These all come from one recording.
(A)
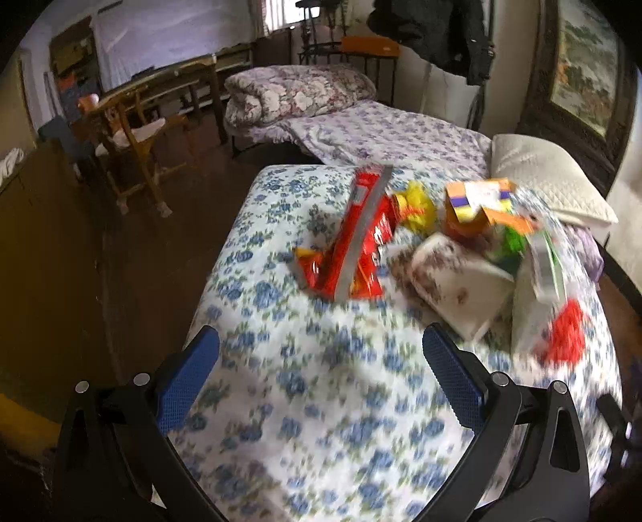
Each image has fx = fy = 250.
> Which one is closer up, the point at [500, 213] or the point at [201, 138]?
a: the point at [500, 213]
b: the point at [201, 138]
a: the point at [500, 213]
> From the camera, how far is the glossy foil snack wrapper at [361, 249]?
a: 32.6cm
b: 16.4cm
b: 16.4cm
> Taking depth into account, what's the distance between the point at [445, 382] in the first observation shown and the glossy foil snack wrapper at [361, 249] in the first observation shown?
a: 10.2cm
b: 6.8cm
a: 10.2cm
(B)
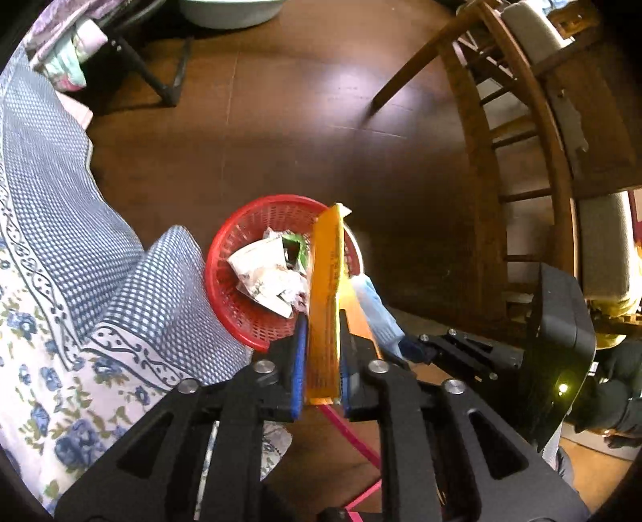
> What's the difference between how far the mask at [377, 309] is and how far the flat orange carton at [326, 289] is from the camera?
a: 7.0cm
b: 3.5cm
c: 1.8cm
a: 7.0cm
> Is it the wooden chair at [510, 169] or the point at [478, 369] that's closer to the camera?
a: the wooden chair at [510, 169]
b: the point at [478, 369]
b: the point at [478, 369]
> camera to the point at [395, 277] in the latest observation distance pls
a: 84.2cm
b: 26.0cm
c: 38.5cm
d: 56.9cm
d: 56.9cm
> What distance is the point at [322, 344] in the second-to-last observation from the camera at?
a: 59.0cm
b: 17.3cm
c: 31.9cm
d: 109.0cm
b: 17.3cm
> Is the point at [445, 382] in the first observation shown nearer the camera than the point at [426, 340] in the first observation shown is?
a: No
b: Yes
b: Yes
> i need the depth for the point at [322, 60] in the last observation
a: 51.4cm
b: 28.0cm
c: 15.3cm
a: 51.4cm
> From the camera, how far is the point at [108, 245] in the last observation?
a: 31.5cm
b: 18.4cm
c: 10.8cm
b: 18.4cm
